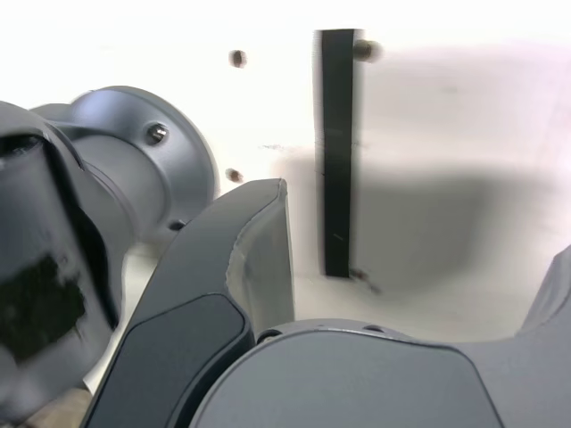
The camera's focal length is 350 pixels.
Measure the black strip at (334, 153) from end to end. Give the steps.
Actual size ≈ 14.7 cm
Edge pixels: (332, 275), (337, 29)
Size in pixels = √((337 - 332)² + (275 - 29)²) = 246 px
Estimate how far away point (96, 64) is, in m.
0.20
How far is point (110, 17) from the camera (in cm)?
18.2
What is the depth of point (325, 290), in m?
0.24
